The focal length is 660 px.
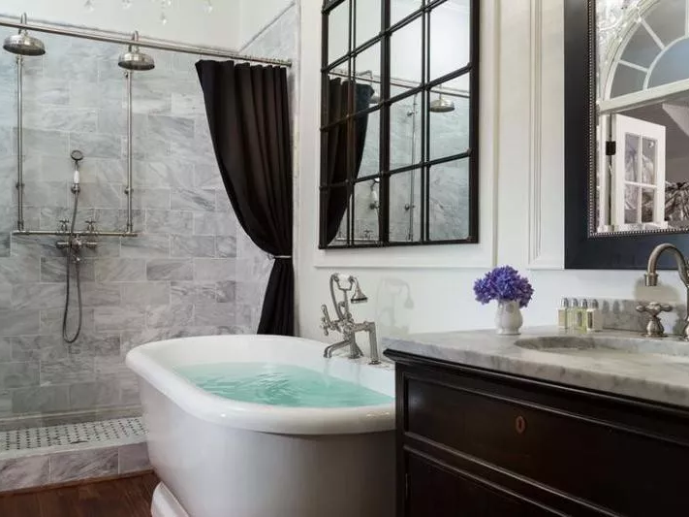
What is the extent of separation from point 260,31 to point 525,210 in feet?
9.39

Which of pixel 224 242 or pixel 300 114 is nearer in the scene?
pixel 300 114

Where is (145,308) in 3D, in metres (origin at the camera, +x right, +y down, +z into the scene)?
(-1.33, 0.34, 4.40)

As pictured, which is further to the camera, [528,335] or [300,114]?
[300,114]

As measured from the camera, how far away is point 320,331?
357cm

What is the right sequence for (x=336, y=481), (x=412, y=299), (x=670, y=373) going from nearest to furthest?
(x=670, y=373), (x=336, y=481), (x=412, y=299)

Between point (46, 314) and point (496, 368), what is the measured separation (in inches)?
140

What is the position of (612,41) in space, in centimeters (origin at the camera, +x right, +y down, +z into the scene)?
(76, -61, 184)

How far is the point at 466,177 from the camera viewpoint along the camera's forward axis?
2423 millimetres

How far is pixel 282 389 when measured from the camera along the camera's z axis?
2917mm

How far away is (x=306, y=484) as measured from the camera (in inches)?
73.4

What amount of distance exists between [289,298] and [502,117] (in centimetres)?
185

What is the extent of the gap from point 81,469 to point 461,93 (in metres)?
2.51

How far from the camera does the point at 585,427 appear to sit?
3.69 feet

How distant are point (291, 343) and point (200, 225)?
1.64 meters

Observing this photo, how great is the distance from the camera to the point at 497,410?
4.30 feet

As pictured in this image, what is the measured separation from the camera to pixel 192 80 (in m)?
4.55

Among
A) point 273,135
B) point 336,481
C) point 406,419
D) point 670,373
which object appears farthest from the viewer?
point 273,135

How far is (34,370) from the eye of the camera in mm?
4101

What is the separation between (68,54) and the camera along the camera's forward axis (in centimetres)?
418

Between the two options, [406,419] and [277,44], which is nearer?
[406,419]

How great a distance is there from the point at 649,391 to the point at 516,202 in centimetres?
126

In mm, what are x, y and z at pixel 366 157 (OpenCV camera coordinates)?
(107, -484, 3146)
